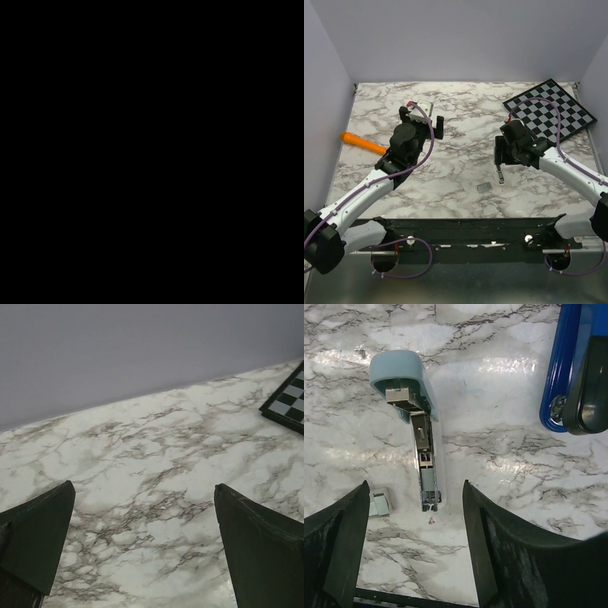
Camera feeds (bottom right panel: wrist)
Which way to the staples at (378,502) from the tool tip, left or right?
Confirmed: left.
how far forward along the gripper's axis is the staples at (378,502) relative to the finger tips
5.1 centimeters.
